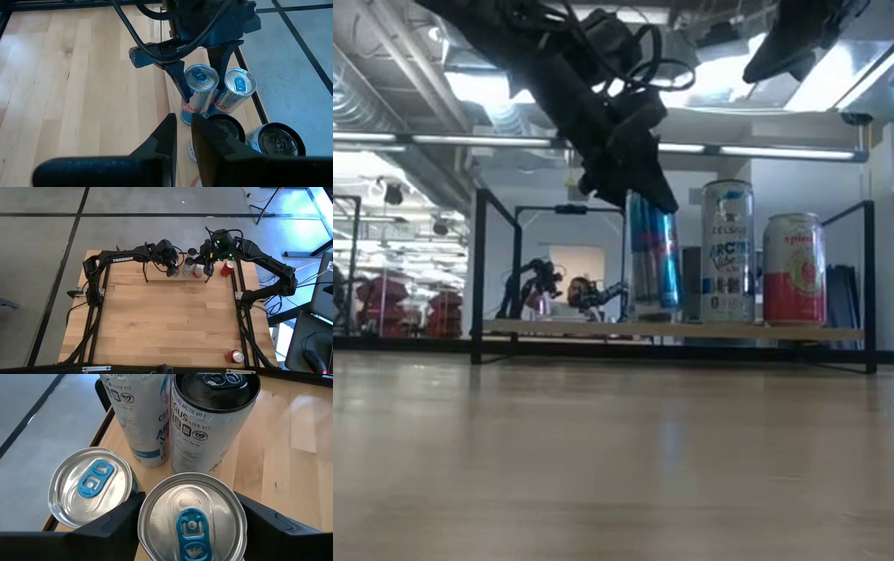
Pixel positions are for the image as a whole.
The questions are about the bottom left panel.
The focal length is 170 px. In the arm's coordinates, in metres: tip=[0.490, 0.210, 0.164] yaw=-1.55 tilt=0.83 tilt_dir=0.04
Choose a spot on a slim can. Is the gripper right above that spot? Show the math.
Slim can: pixel (192, 524)
Going straight down, the gripper lands at: (183, 498)
Offset right in the image ≈ 0.004 m
Offset up in the image ≈ -0.019 m
Image right, in the arm's axes = (cos(yaw), sin(yaw)) = (cos(-1.55), sin(-1.55)) = (0.021, -1.000)
Image up, in the arm's axes = (-sin(yaw), cos(yaw)) = (1.000, 0.021)
Move = offset right × image right + offset up × image up = 0.004 × (0.021, -1.000) + (-0.019) × (1.000, 0.021) = (-0.019, -0.004) m
New position = tip + move = (0.490, 0.210) + (-0.019, -0.004) = (0.471, 0.206) m
Length of the move = √((-0.019)² + (-0.004)²) = 0.019 m
Lined up (within 0.02 m)? 0.019 < 0.02, so yes
